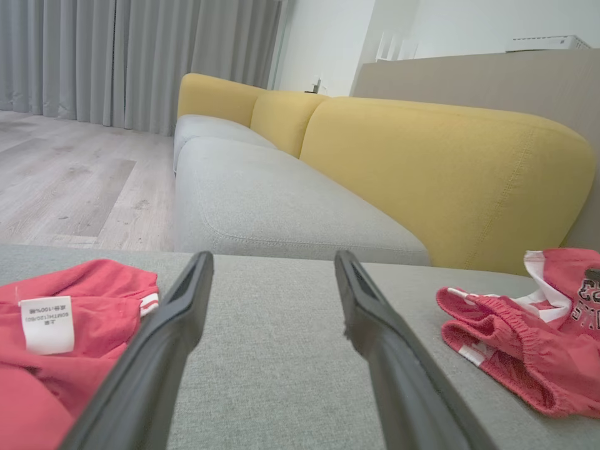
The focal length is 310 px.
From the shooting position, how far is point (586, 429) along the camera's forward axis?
249 millimetres

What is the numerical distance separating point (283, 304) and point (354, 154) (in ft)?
3.167

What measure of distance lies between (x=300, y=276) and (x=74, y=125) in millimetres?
3247

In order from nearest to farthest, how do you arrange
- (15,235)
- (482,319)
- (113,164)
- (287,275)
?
(482,319) → (287,275) → (15,235) → (113,164)

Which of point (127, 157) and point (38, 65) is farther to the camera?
point (38, 65)

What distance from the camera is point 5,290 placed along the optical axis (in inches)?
7.82

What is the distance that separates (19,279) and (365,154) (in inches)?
41.07

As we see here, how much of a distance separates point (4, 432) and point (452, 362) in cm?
31.5

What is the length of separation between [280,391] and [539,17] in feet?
5.284

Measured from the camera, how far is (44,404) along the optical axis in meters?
0.119

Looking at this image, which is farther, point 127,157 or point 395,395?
point 127,157

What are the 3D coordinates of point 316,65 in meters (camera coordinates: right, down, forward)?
(0.118, -1.164, 2.290)

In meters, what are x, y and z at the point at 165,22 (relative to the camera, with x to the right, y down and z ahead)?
(-1.287, -1.950, 2.853)

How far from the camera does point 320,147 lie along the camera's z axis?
144.1 cm

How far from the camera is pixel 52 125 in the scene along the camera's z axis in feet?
8.040

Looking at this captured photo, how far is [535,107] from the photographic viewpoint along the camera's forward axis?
922 millimetres

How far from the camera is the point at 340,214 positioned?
0.716 meters

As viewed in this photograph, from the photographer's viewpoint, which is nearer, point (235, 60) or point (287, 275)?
point (287, 275)

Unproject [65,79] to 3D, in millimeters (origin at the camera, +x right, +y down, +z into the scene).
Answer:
(-2205, -1389, 2694)

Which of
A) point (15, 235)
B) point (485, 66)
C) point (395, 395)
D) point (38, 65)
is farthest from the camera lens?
point (38, 65)

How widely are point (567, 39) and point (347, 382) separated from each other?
45.09 inches

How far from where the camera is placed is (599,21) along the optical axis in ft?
3.321

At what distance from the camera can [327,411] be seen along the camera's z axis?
201 mm
